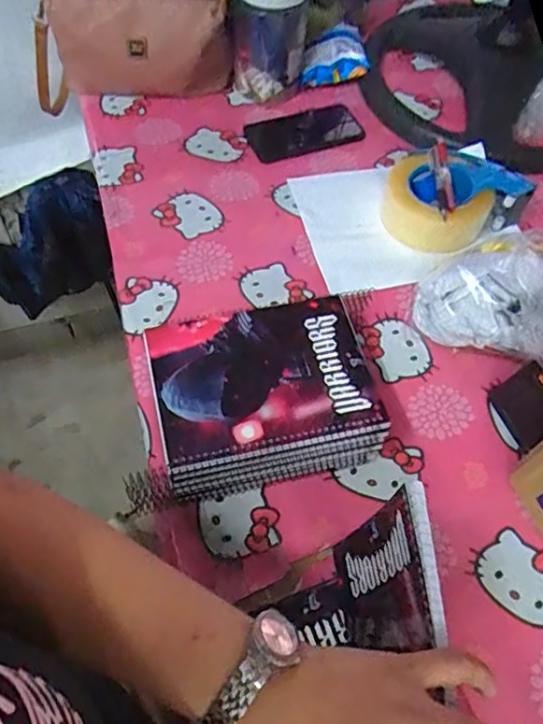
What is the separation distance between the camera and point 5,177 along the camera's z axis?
102.4 cm

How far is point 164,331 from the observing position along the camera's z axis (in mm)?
552

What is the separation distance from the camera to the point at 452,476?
55.9cm

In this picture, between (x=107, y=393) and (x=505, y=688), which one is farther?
(x=107, y=393)

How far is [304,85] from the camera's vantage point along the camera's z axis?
88.6 centimetres

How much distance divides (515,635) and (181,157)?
686mm

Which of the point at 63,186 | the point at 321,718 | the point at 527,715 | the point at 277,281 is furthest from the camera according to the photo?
the point at 63,186

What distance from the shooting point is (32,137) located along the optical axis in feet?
3.34

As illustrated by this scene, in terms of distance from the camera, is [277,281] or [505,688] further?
[277,281]

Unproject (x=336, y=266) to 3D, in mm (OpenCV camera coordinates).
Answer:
(80, -117, 705)

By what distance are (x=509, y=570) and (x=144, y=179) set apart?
640 millimetres

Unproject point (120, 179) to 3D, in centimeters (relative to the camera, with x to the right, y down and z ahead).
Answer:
(-20.4, -24.5, 76.4)

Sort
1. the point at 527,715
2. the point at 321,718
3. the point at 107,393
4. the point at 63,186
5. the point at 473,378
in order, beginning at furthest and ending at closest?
the point at 107,393
the point at 63,186
the point at 473,378
the point at 527,715
the point at 321,718

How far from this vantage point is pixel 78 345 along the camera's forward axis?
4.906 ft

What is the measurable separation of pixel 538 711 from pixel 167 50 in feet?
2.86

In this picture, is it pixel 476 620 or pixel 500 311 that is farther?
pixel 500 311

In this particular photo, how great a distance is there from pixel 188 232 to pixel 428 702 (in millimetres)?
577

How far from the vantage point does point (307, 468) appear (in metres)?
0.54

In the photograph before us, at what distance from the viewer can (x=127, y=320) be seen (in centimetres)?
64.0

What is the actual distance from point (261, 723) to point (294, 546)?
9.55 inches

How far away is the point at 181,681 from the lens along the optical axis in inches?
11.06

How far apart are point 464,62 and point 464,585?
0.80m

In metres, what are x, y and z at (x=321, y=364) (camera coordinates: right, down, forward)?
(0.048, 0.003, 0.542)
